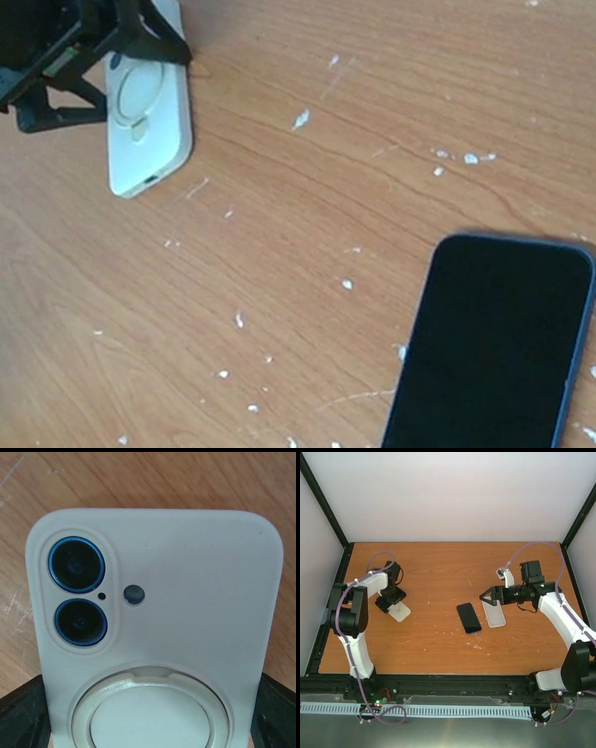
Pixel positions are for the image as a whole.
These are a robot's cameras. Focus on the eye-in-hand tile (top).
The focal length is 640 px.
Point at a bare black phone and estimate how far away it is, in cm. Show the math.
Location: (481, 419)
Endpoints: (395, 394), (561, 437)
Apparent size = sqrt((561 - 395)**2 + (437 - 394)**2) = 171 px
Real size ~ 7.0 cm
Depth = focal length * real size / apparent size = 640 * 7.0 / 171 = 26.2 cm
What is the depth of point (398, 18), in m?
0.34
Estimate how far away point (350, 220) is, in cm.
33.0
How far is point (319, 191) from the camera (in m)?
0.35
